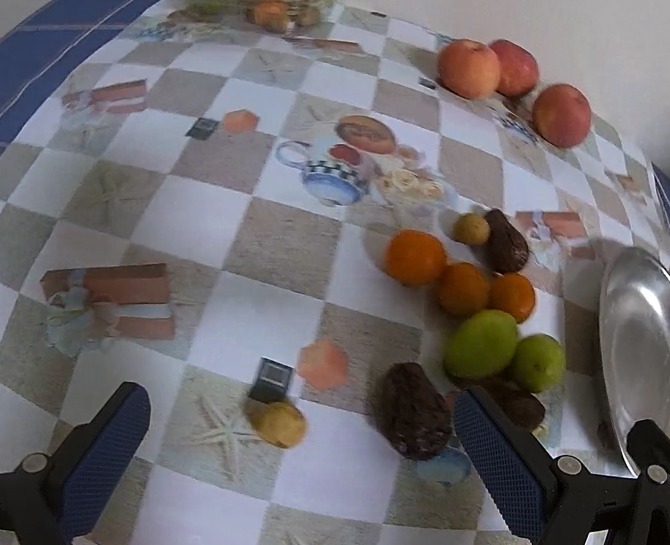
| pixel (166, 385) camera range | 7.1 in |
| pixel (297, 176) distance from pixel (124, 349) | 6.6 in |
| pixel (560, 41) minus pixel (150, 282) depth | 6.7 in |
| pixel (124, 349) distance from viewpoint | 7.2 in |
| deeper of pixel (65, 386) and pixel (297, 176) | Pixel (297, 176) |
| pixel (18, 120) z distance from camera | 9.1 in |
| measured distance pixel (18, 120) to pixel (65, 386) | 10.8 in |
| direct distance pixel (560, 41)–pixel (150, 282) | 22.7 in |
